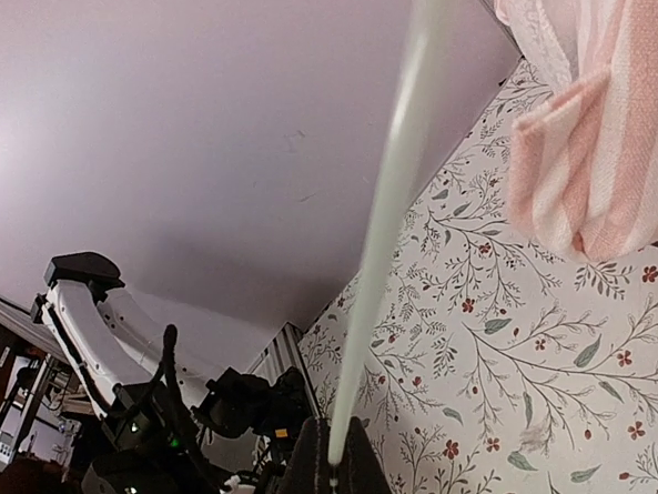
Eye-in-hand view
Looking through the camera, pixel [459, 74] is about 62.5 cm away.
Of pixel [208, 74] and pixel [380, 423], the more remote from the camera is pixel [208, 74].
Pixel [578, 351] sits 27.7 cm from the camera.
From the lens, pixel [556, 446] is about 24.5 cm away.
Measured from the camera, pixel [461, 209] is 51.0 cm away.
